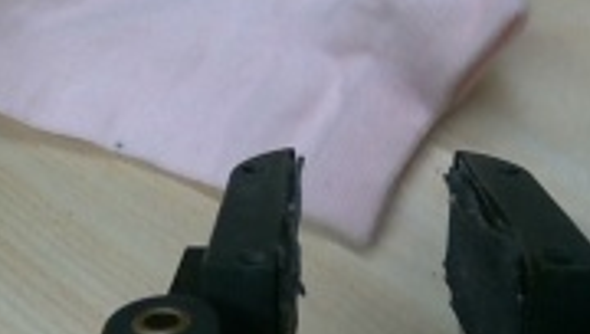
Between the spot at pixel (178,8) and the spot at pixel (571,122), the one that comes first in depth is the spot at pixel (571,122).
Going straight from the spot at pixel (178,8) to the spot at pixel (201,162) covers 5 centimeters.
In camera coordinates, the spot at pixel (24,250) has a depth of 17 centimeters.
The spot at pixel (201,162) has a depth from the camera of 16 centimeters.
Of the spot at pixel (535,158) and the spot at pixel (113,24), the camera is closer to the spot at pixel (535,158).
